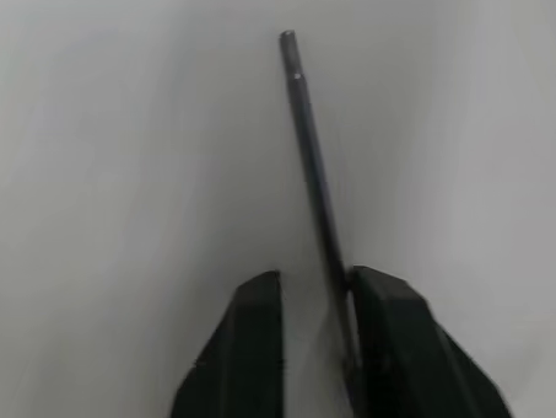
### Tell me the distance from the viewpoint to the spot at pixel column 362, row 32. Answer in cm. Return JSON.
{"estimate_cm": 8.8}

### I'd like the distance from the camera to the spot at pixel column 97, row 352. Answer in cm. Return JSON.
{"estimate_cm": 9.3}

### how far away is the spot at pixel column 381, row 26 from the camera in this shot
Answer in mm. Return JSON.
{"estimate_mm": 88}

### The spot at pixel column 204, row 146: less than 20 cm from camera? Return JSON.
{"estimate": true}

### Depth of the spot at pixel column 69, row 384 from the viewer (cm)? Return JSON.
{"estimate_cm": 9.3}

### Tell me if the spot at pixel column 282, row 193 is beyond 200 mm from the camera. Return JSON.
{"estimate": false}

